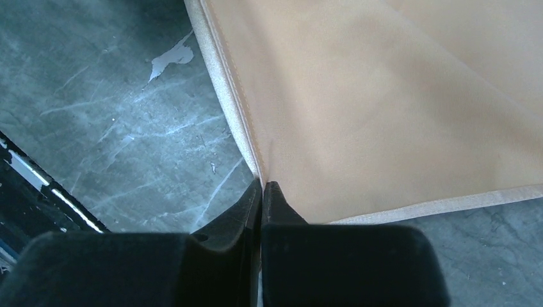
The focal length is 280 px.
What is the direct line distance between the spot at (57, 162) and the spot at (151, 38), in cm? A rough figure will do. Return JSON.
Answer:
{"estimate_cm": 11}
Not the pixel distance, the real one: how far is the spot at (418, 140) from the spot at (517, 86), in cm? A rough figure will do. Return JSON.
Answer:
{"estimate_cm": 7}
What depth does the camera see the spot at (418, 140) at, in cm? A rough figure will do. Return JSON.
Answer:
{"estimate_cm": 18}
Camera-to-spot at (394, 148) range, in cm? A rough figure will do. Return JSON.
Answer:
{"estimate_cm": 18}
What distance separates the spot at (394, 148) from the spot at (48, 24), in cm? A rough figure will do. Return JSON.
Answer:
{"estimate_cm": 24}
